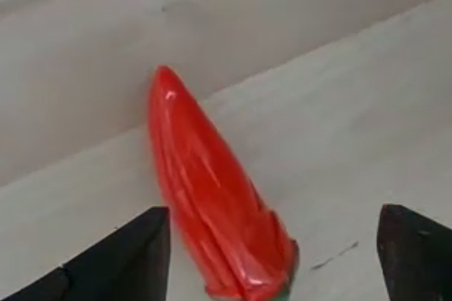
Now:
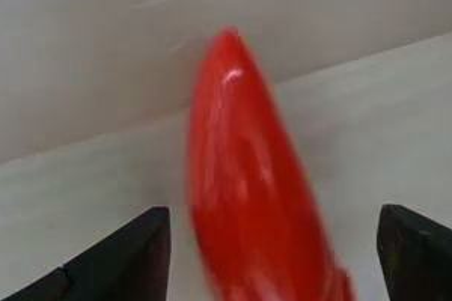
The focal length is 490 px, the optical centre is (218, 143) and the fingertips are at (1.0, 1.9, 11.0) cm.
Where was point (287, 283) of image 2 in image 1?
[232, 228]
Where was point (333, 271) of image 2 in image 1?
[264, 214]
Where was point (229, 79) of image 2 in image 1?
[168, 99]
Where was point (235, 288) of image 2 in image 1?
[202, 238]
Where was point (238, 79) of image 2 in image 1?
[174, 98]
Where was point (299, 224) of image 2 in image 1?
[235, 189]
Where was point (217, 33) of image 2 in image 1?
[156, 69]
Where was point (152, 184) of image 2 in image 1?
[131, 177]
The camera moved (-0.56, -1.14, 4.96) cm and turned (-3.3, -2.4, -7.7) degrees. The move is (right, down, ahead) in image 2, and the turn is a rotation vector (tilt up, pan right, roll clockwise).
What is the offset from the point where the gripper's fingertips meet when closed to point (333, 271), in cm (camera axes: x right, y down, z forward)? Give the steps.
In image 1: (264, 214)
Lens distortion: small
Without the rotation = (264, 214) rotated by (3.3, 2.4, 7.7) degrees = (276, 193)
Disparity in y = 193 - 271 = -78 px
Pixels from centre = 193 - 143 = 50 px
Depth = (focal length × move down - pixels from centre × move ahead) / disparity = (490 × (-1.14) - 50 × 4.96) / (-78) = (-558.6 - 248) / (-78) = -806.6 / (-78) = 10.3 cm
Right of the camera = (x - centre x) × depth / focal length = (333 - 218) × 10.3 / 490 = 2.4 cm
Down from the camera = (y - centre y) × depth / focal length = (271 - 143) × 10.3 / 490 = 2.7 cm
From the fingertips = (right, down, depth) - fingertips = (2.4, 2.7, 10.3) - (1.0, 1.9, 11.0) = (1.4, 0.8, -0.7) cm
Between the fingers? yes
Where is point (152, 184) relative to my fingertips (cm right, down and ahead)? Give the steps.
In image 1: (131, 177)
Lens distortion: small
Without the rotation = (131, 177) rotated by (3.3, 2.4, 7.7) degrees = (150, 138)
Disparity in y = 138 - 184 = -46 px
Pixels from centre = 138 - 143 = -5 px
Depth = (focal length × move down - pixels from centre × move ahead) / disparity = (490 × (-1.14) - (-5) × 4.96) / (-46) = (-558.6 - (-24.8)) / (-46) = -533.8 / (-46) = 11.6 cm
Right of the camera = (x - centre x) × depth / focal length = (152 - 218) × 11.6 / 490 = -1.6 cm
Down from the camera = (y - centre y) × depth / focal length = (184 - 143) × 11.6 / 490 = 1.0 cm
From the fingertips = (right, down, depth) - fingertips = (-1.6, 1.0, 11.6) - (1.0, 1.9, 11.0) = (-2.6, -0.9, 0.6) cm
Between the fingers? maybe
